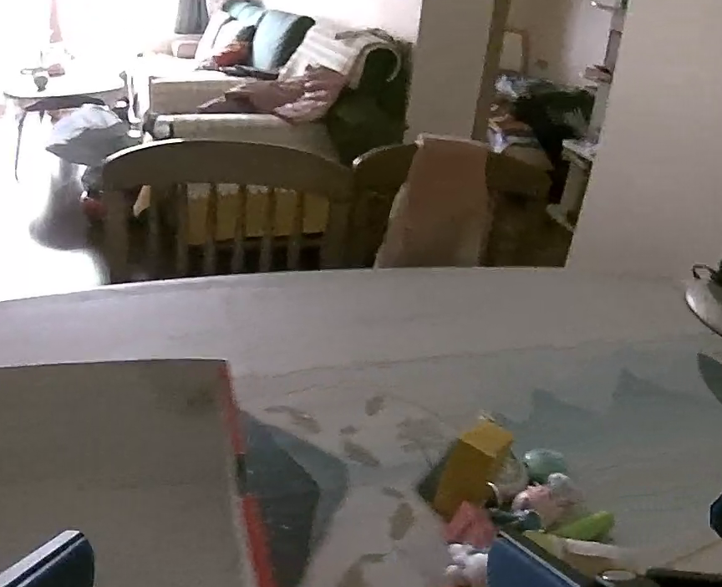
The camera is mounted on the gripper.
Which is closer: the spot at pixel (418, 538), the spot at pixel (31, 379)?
the spot at pixel (31, 379)

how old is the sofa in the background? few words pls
Can't tell from the photo.

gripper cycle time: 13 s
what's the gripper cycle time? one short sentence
The gripper cycle time is 13 s.

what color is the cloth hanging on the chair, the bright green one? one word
Pinkish

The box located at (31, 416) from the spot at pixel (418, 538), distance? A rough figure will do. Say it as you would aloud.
twenty-seven centimetres

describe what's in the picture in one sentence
A table with an open box and a pile of small colorful items, with wooden chairs behind it and a cluttered sofa in a bright living room.

